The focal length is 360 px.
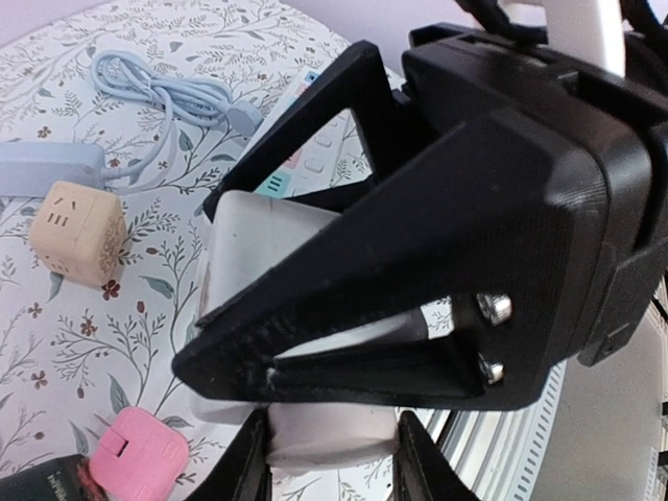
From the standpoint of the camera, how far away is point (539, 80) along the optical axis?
0.05 meters

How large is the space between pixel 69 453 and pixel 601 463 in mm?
596

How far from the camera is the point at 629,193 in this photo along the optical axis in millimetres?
31

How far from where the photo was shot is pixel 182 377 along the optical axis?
67mm

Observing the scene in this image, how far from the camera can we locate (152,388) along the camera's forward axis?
22.2cm

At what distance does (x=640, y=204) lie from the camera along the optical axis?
0.03 metres

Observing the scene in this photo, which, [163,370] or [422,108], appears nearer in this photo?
[422,108]

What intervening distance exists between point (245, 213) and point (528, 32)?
0.09m

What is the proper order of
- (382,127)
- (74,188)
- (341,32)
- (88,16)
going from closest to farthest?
(382,127)
(74,188)
(88,16)
(341,32)

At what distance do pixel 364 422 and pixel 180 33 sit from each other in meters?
0.54

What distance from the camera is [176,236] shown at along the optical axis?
0.29 metres

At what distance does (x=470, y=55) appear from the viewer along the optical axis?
2.59 inches

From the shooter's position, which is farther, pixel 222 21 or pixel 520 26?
pixel 222 21

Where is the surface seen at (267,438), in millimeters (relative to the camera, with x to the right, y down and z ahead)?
(-16, 49, 81)

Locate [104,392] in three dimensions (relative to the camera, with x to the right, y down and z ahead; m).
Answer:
(-0.163, 0.106, 0.206)

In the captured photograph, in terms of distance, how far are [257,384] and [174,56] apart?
466 millimetres

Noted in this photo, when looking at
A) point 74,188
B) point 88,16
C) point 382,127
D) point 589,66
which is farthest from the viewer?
point 88,16

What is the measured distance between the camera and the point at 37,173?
22.2 centimetres

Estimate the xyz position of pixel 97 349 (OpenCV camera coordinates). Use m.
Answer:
(-0.174, 0.077, 0.219)

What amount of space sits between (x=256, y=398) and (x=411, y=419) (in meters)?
0.04

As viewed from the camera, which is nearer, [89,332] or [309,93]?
[309,93]

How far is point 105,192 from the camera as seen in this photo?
0.22 metres

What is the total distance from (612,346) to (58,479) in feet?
0.82
